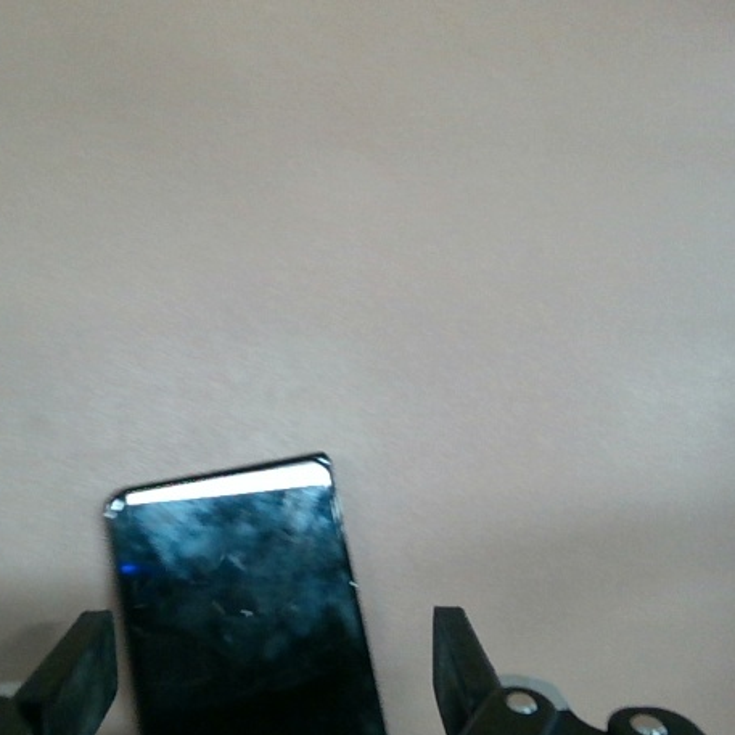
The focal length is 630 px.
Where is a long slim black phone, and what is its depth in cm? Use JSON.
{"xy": [240, 611], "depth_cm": 19.5}
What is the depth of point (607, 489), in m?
0.248
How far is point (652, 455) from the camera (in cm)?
25.9
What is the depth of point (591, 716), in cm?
22.5
